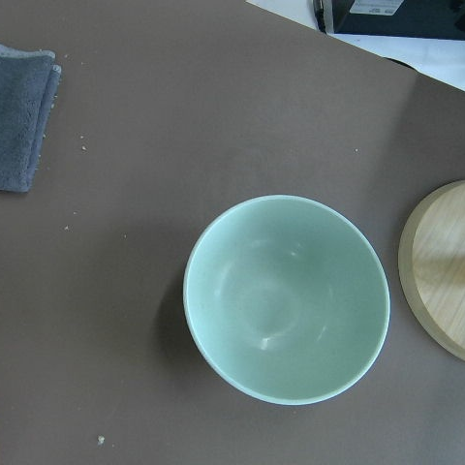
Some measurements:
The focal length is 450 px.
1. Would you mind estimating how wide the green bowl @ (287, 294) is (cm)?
13.3
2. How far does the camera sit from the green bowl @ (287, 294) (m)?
0.337
